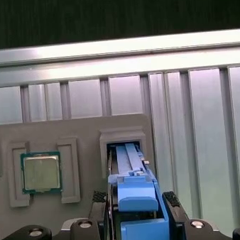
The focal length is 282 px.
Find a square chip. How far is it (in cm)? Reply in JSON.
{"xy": [40, 172], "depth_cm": 25.5}
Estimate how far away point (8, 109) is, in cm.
27.5
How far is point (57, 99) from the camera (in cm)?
27.6
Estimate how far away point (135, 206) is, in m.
0.117
